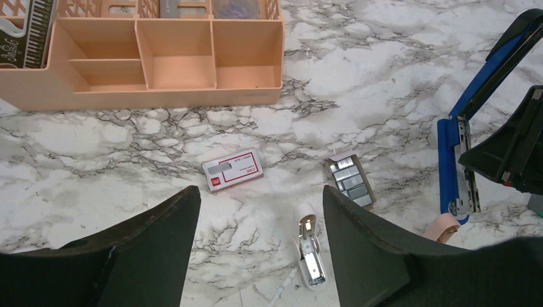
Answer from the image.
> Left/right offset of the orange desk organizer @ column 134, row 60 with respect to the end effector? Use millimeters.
That's 151 millimeters to the left.
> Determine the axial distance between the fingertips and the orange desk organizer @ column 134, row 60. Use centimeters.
Approximately 20.7 centimeters.
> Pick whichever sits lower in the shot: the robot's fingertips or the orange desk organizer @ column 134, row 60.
In the shot, the robot's fingertips appear lower than the orange desk organizer @ column 134, row 60.
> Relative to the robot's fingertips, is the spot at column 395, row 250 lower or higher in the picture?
In the picture, the spot at column 395, row 250 appears lower than the robot's fingertips.
